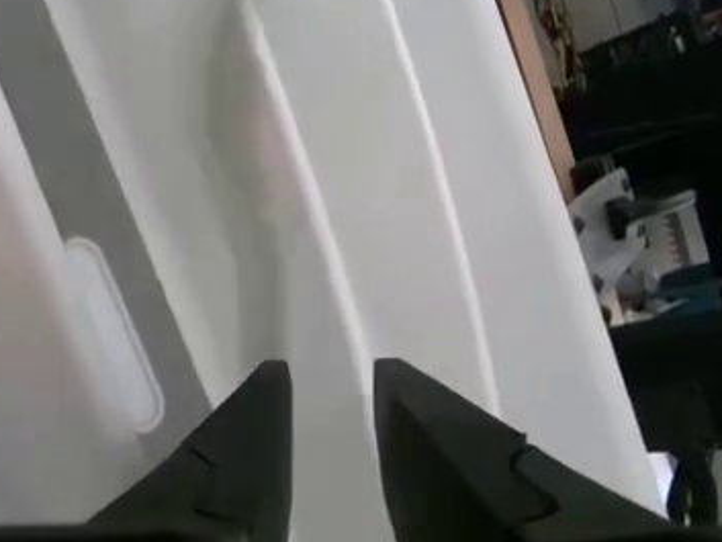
Identify whichever of the surface at (248, 344) and the surface at (678, 86) lies farther from the camera. surface at (678, 86)
When you look at this photo, can you tell me which of the two, the surface at (121, 13) or the surface at (661, 99), is positioned farther away from the camera that took it? surface at (661, 99)
Is the surface at (150, 481) set back farther from the camera than the surface at (256, 379)? no
